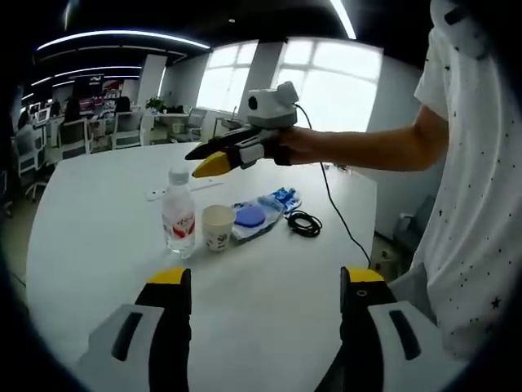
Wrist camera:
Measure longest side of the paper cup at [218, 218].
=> 95 millimetres
